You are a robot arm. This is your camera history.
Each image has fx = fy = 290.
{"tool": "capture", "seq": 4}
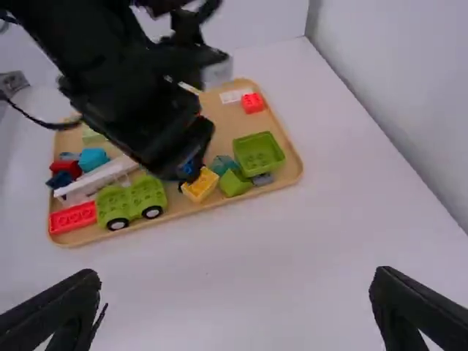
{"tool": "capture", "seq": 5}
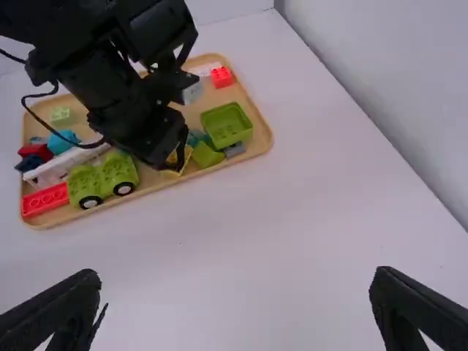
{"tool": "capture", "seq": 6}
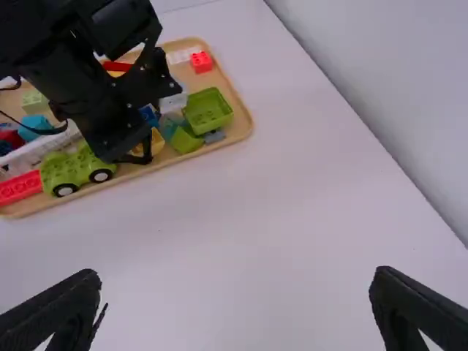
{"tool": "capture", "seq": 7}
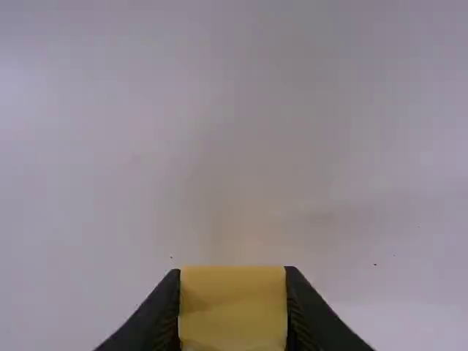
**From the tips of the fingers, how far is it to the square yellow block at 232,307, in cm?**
About 1.2 centimeters straight-line.

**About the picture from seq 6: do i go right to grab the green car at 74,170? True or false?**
False

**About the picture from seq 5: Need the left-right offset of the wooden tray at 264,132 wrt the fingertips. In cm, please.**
Something like 4.5 centimeters to the right.

